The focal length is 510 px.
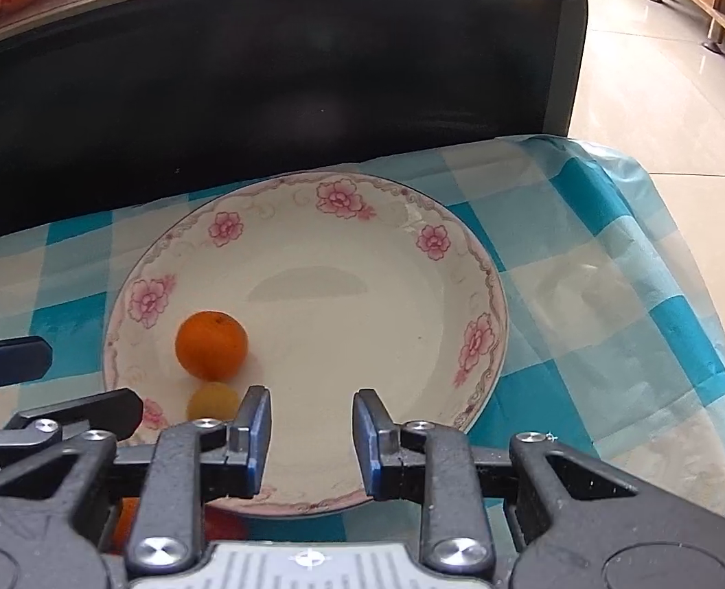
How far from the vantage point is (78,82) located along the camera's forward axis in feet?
0.840

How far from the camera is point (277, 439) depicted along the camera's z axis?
0.706ft

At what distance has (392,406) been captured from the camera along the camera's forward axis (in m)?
0.221

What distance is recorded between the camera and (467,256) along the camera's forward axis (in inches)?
9.38

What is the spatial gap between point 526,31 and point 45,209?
346 mm

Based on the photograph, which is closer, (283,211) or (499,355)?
(499,355)

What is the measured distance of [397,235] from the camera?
10.51 inches

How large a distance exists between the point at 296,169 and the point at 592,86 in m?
0.871

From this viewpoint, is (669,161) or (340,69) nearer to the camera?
(340,69)

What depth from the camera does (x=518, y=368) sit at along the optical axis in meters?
0.232

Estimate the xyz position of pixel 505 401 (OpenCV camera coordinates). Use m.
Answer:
(0.065, 0.048, 0.223)

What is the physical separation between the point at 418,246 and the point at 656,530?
21.2 cm

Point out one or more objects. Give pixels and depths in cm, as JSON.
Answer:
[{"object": "dark cabinet", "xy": [202, 78], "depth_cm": 27.0}, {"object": "small yellow-brown fruit", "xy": [213, 400], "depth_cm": 20.7}]

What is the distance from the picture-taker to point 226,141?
1.003 feet

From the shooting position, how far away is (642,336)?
0.736ft

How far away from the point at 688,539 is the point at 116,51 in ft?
1.045

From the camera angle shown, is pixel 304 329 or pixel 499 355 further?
pixel 304 329

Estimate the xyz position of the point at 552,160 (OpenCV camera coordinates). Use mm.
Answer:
(124, -85, 308)
